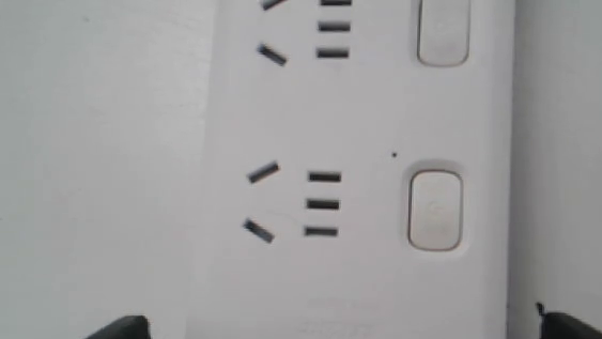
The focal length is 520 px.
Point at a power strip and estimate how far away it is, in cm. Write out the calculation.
Pixel: (348, 316)
Opposite edges: (202, 215), (507, 224)
Size in pixels = √((507 - 202)² + (224 - 215)²) = 305 px
Real size ≈ 6.7 cm
Distance from the camera = focal length · real size / size in pixels = 520 · 6.7 / 305 = 11.4 cm
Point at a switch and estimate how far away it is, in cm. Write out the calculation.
Pixel: (445, 18)
Opposite edges: (419, 31), (468, 33)
Size in pixels = √((468 - 419)² + (33 - 31)²) = 49 px
Real size ≈ 1.1 cm
Distance from the camera = focal length · real size / size in pixels = 520 · 1.1 / 49 = 11.7 cm
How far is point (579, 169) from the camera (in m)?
0.139
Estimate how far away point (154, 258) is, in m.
0.147
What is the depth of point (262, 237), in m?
0.117
